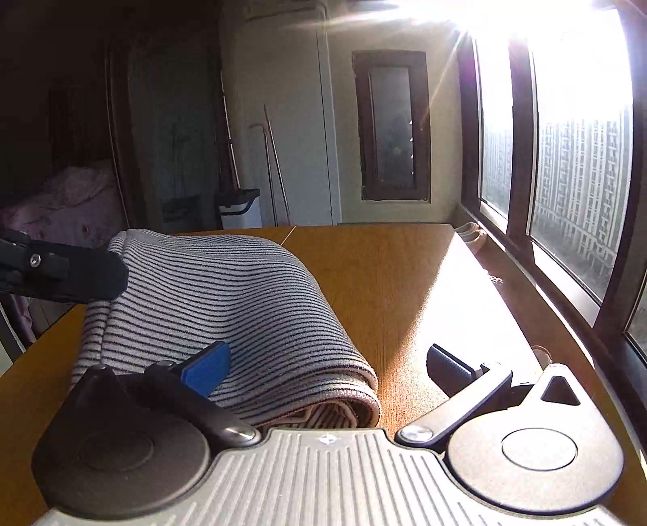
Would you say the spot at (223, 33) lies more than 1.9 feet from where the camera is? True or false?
true
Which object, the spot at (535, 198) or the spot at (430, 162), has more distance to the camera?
the spot at (430, 162)
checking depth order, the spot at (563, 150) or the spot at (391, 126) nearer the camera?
the spot at (563, 150)
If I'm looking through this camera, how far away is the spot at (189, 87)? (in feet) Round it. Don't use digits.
five feet
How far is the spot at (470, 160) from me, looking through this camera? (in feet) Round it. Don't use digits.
five feet
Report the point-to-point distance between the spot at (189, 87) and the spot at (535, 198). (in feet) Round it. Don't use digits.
six feet
